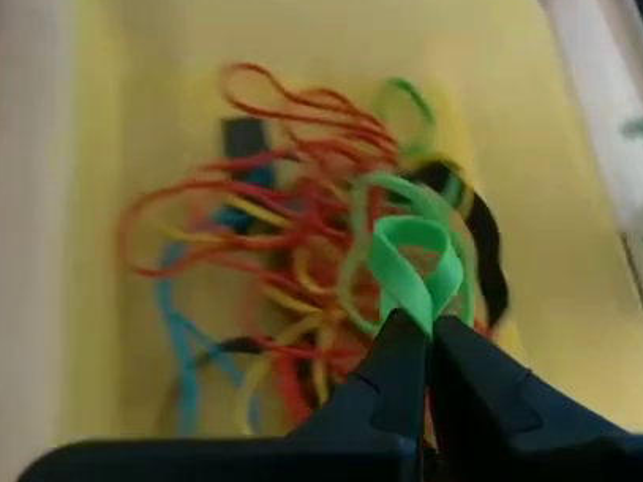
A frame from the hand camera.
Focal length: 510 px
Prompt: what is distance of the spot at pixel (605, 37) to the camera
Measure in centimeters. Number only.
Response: 33.4

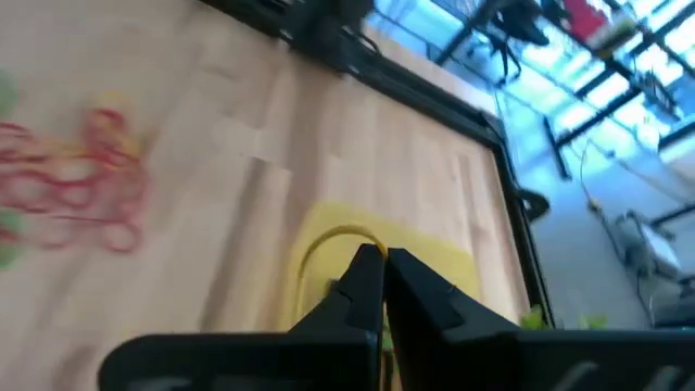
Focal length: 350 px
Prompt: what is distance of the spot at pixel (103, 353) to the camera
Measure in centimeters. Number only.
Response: 23.3

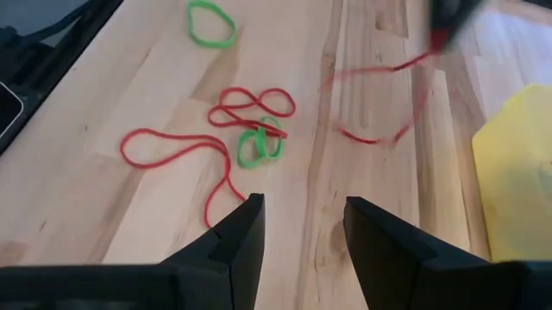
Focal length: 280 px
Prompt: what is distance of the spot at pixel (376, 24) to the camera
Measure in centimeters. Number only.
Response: 34.4

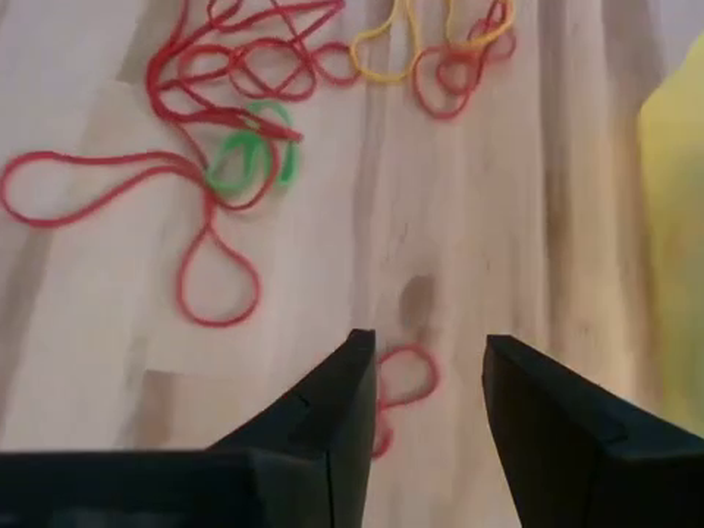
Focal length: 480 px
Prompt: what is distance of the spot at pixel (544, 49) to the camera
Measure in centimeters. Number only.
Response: 26.8

